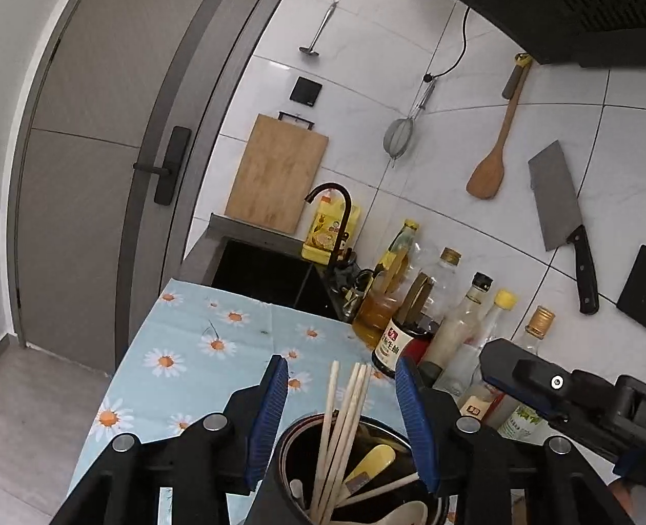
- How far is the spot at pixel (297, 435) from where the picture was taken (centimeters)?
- about 16.2 centimeters
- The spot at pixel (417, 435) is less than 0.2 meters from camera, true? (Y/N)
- Y
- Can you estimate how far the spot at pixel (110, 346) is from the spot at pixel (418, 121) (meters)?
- about 1.548 meters
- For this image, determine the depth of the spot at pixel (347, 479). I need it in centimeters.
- about 18.0 centimeters
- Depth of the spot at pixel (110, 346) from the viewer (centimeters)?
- about 116.9 centimeters
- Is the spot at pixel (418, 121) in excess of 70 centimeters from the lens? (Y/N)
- Y
